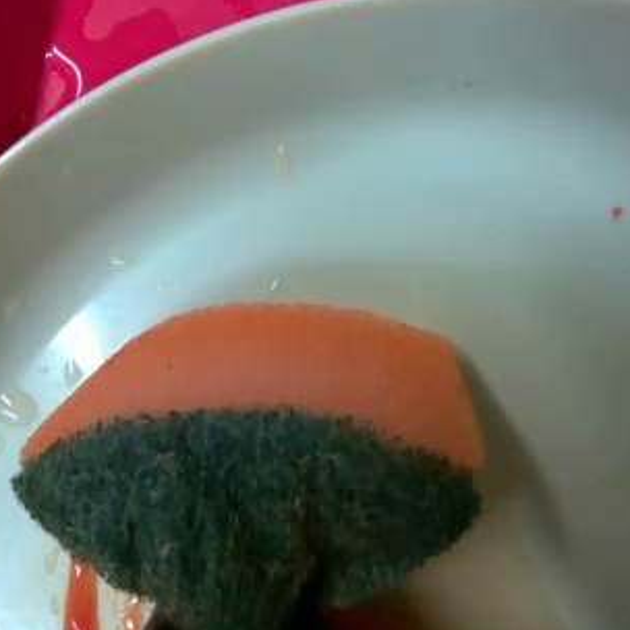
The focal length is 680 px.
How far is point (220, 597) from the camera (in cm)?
7.0
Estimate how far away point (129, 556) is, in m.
0.07
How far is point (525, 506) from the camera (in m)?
0.10
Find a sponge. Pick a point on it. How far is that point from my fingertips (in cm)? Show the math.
Where the fingertips would meet: at (234, 605), depth ≈ 9.5 cm
Sponge: at (251, 461), depth ≈ 6.9 cm
Ahead = object depth − fingertip depth = 6.9 − 9.5 = -2.6 cm
Right of the fingertips ≈ 0.2 cm
Down from the fingertips ≈ -2.4 cm
Straight-line distance = √(ahead² + right² + down²) = √((-2.6)² + 0.2² + (-2.4)²) = 3.5 cm
